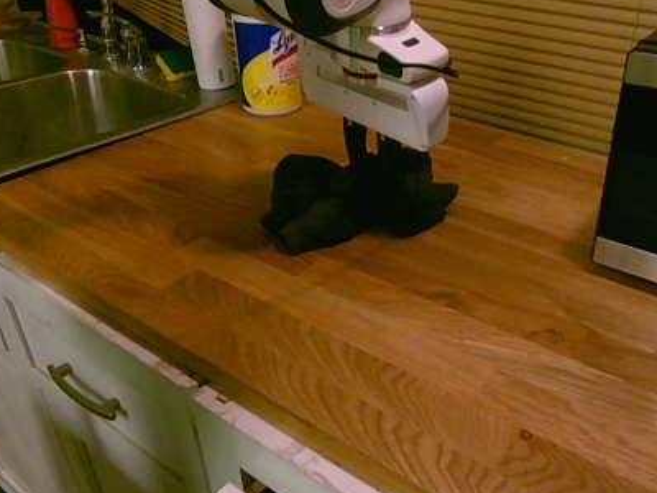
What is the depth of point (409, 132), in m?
0.69
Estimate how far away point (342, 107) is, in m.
0.74
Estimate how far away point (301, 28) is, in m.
0.57
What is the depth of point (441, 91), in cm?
66.1
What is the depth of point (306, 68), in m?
0.76
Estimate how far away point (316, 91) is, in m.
0.77
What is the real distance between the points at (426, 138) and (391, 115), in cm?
5.1
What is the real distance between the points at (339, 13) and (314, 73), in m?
0.19
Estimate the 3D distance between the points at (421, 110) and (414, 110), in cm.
1.4
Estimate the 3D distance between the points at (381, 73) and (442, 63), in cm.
6.2
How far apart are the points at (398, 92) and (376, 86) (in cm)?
3.4
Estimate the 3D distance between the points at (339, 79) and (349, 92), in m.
0.02
